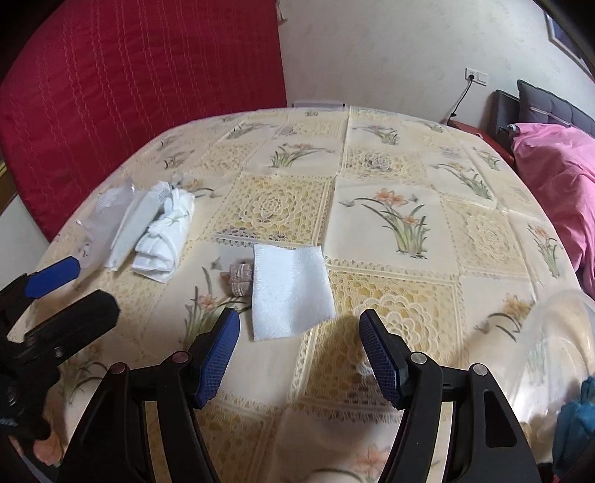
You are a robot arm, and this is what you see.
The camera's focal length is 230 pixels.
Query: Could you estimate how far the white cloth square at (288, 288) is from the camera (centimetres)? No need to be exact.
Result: 13 centimetres.
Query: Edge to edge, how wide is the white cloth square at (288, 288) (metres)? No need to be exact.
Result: 0.05 metres.
